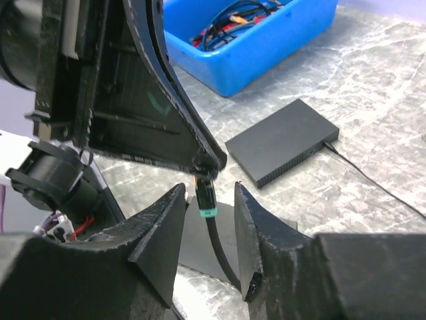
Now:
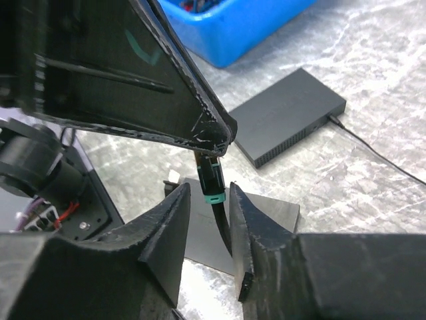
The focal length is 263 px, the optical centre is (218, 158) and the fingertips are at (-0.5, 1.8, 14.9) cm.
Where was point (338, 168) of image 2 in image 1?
[332, 189]
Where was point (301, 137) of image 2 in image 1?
[299, 160]
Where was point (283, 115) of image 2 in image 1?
[282, 140]
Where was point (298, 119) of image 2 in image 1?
[296, 145]
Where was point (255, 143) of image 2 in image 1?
[257, 166]
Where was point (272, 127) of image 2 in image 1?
[272, 151]
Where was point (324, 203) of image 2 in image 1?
[320, 221]
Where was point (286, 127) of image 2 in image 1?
[285, 152]
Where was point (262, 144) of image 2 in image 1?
[264, 166]
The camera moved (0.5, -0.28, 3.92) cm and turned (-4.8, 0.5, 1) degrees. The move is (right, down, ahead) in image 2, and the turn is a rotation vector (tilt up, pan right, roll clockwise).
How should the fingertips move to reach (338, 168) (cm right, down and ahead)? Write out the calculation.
Same point in image 1: (332, 189)
Lens distortion: small
With the camera's turn undone = (332, 189) rotated by (4.8, -0.5, -1) degrees = (329, 165)
Shift in x = 329 - 338 = -9 px, too small to triangulate
Depth ≈ 34.4 cm
Right of the camera ≈ 15.9 cm
Down from the camera ≈ 1.3 cm
From the fingertips = (right, down, depth) - fingertips = (15.9, 1.3, 34.4) - (-0.5, 1.8, 14.9) = (16.4, -0.5, 19.5) cm
Would the fingertips close on that exact spot? no
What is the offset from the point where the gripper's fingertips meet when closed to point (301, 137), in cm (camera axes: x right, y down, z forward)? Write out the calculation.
Same point in image 1: (299, 160)
Lens distortion: small
With the camera's turn undone = (299, 160) rotated by (4.8, -0.5, -1) degrees = (297, 137)
Shift in x = 297 - 301 = -4 px, too small to triangulate
Depth ≈ 37.4 cm
Right of the camera ≈ 12.0 cm
Down from the camera ≈ -3.1 cm
From the fingertips = (right, down, depth) - fingertips = (12.0, -3.1, 37.4) - (-0.5, 1.8, 14.9) = (12.5, -4.9, 22.5) cm
Would the fingertips close on that exact spot? no
